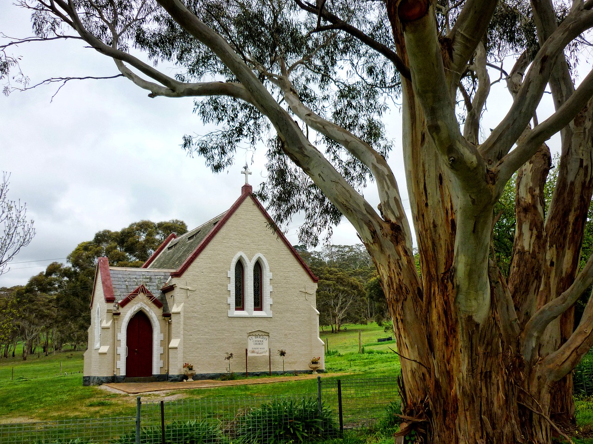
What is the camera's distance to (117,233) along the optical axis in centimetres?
4209

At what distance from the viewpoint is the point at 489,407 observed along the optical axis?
16.3 feet

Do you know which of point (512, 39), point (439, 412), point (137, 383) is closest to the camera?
point (439, 412)

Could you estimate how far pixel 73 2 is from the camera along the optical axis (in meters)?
9.96

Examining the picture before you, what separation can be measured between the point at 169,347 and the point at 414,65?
17.2m

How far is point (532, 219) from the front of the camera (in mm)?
6805

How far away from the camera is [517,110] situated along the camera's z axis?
5117 millimetres

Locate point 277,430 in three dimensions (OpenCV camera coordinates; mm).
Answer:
(-292, 3259, 7848)

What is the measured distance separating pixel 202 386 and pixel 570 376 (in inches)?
478

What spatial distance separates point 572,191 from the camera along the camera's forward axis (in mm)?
6703

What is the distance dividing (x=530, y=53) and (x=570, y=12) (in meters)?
2.03

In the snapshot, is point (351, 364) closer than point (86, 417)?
No

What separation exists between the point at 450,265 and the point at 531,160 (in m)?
2.83

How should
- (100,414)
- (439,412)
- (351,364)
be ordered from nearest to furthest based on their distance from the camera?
1. (439,412)
2. (100,414)
3. (351,364)

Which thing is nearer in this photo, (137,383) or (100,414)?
(100,414)

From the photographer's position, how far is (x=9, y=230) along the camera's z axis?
48.0ft

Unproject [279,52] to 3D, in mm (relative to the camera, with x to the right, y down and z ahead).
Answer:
(-369, -3599, 10703)

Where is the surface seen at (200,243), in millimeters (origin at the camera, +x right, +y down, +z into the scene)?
(-3823, 861, 20125)

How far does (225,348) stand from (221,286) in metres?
2.46

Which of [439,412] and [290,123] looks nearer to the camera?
[439,412]

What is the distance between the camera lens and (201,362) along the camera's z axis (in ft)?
62.8

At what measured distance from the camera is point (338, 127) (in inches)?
291

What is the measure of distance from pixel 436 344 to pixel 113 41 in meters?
8.81
